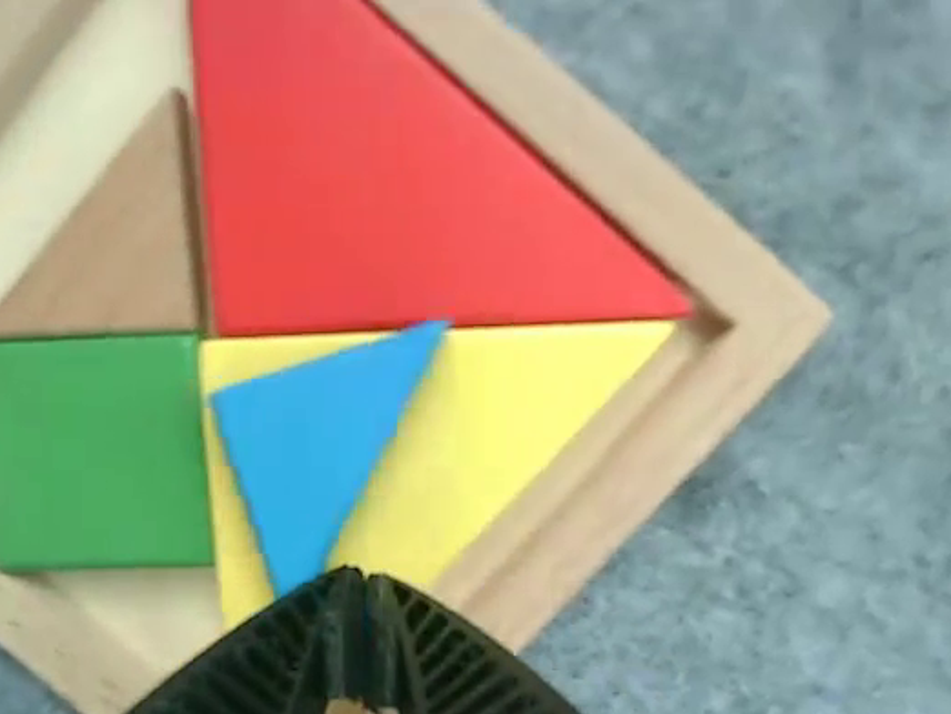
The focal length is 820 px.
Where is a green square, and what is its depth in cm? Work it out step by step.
Pixel: (90, 447)
Endpoints: (85, 335), (97, 566)
Size in the image = √((97 − 85)² + (566 − 335)²) = 231 px
Physical size ≈ 3.4 cm
Distance from the camera = focal length × physical size / size in the image = 820 × 3.4 / 231 = 12.1 cm
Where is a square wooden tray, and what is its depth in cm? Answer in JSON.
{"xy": [762, 319], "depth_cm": 11.3}
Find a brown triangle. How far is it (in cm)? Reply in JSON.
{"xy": [115, 246], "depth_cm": 11.8}
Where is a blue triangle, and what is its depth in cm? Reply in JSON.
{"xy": [316, 439], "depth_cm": 11.7}
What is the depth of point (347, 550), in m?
0.122
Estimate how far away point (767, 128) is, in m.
0.117
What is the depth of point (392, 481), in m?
0.119
